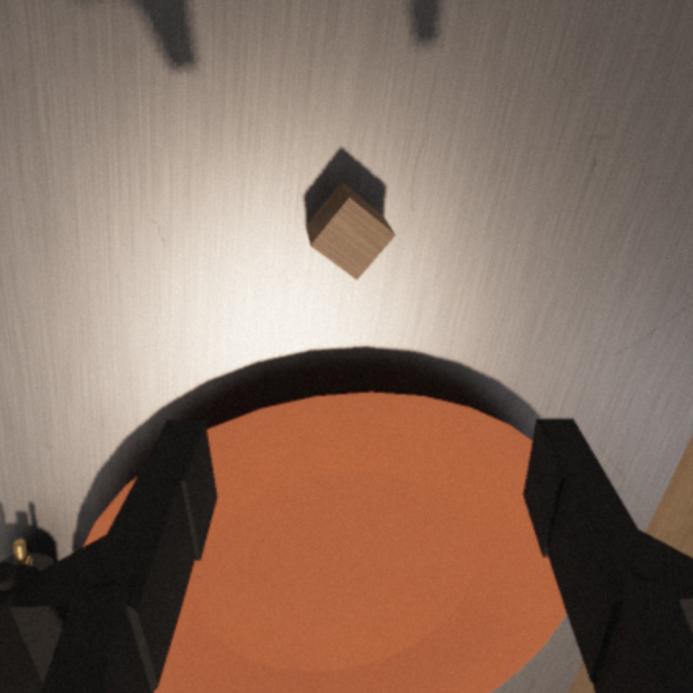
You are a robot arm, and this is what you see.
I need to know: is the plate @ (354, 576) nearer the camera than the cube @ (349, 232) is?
no
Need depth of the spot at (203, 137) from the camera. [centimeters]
22.5
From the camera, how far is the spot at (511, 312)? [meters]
0.274
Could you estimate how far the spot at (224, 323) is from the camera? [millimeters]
259
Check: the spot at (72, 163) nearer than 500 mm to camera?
yes
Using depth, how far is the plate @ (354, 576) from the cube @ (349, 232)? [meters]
0.196
